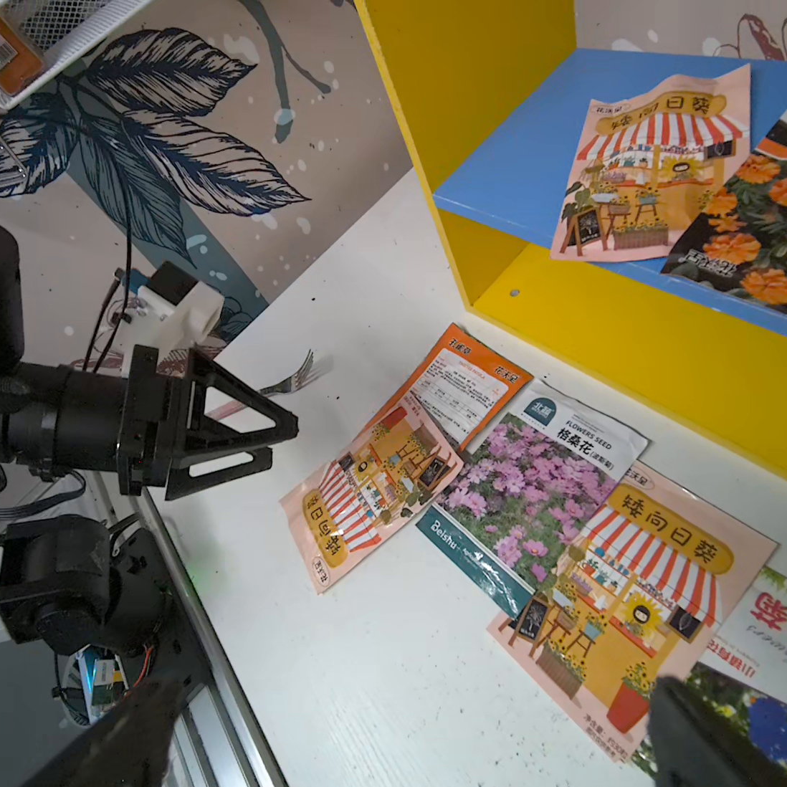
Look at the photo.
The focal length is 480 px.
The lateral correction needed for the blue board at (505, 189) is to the right.
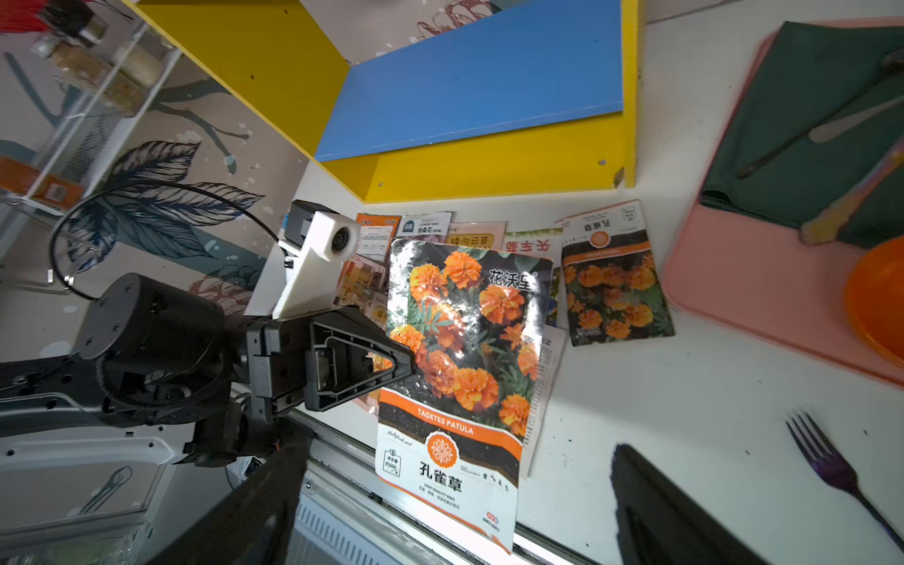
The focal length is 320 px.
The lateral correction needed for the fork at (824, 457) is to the right.
